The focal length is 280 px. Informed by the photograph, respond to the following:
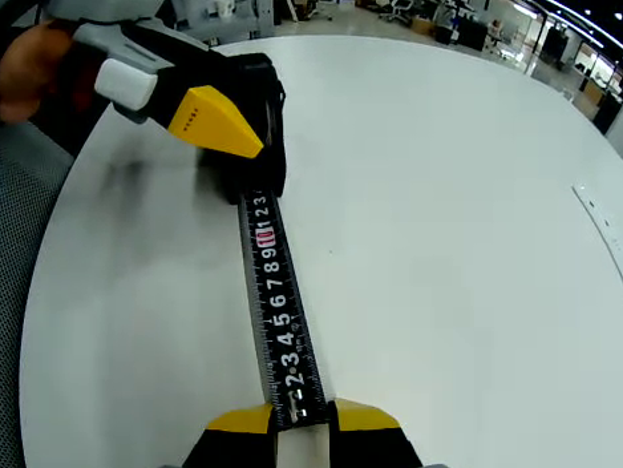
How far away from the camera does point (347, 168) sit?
21.3 centimetres

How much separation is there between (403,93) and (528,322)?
282mm

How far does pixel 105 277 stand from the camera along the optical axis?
153mm

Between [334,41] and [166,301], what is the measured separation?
19.64 inches

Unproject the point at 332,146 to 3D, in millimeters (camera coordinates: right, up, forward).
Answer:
(18, 73, 228)

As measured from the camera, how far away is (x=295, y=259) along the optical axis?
0.164 metres

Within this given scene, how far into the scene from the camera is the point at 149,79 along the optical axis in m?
0.109

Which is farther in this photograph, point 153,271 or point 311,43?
point 311,43

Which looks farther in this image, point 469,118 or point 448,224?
point 469,118

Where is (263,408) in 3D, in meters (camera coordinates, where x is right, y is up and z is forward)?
(-0.018, -0.066, 0.091)

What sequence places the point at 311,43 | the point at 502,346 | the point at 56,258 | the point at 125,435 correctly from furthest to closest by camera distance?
the point at 311,43 → the point at 56,258 → the point at 502,346 → the point at 125,435

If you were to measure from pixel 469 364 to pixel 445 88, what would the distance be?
37.0cm

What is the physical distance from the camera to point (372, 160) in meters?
0.221

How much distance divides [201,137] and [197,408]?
0.139 meters

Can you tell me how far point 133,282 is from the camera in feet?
0.497

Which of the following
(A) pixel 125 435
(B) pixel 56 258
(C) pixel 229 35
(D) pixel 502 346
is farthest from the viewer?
(C) pixel 229 35

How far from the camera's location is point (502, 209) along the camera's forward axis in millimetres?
202

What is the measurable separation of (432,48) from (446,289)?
587mm

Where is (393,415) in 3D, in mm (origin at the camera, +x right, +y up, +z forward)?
(43, -88, 115)

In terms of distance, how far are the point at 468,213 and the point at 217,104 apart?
187mm

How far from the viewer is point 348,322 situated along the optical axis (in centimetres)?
14.4

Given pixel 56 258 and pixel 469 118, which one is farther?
pixel 469 118

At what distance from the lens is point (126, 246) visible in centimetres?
16.7
